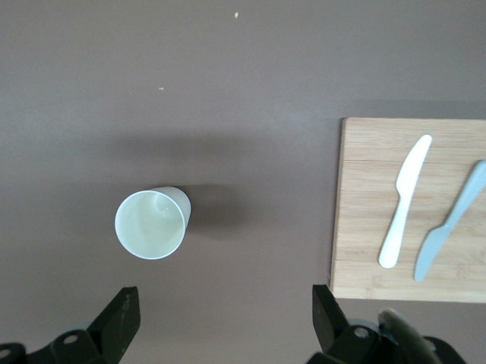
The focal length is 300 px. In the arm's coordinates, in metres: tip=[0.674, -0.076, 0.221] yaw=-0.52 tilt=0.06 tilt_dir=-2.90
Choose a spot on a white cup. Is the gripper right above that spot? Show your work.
White cup: pixel (153, 216)
Going straight down, the gripper lands at: (242, 202)
Gap right in the image ~ -0.113 m
Gap up in the image ~ -0.015 m
Image right, in the arm's axes = (cos(yaw), sin(yaw)) = (cos(-0.52), sin(-0.52)) = (0.868, -0.497)
Image up, in the arm's axes = (-sin(yaw), cos(yaw)) = (0.497, 0.868)
Move = gap right * image right + gap up * image up = -0.113 * (0.868, -0.497) + (-0.015) * (0.497, 0.868) = (-0.106, 0.043) m
New position = tip + move = (0.674, -0.076) + (-0.106, 0.043) = (0.568, -0.033) m
Distance to move = sqrt((-0.106)**2 + 0.043**2) = 0.114 m
Lined up (within 0.02 m)? 0.114 >= 0.02, so no
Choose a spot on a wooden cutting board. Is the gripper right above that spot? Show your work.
Wooden cutting board: pixel (377, 145)
Going straight down, the gripper lands at: (242, 202)
Gap right in the image ~ 0.165 m
Gap up in the image ~ 0.072 m
Image right, in the arm's axes = (cos(yaw), sin(yaw)) = (cos(-0.52), sin(-0.52)) = (0.868, -0.497)
Image up, in the arm's axes = (-sin(yaw), cos(yaw)) = (0.497, 0.868)
Move = gap right * image right + gap up * image up = 0.165 * (0.868, -0.497) + 0.072 * (0.497, 0.868) = (0.179, -0.020) m
New position = tip + move = (0.674, -0.076) + (0.179, -0.020) = (0.853, -0.096) m
Distance to move = sqrt(0.179**2 + (-0.020)**2) = 0.180 m
Lined up (within 0.02 m)? 0.180 >= 0.02, so no
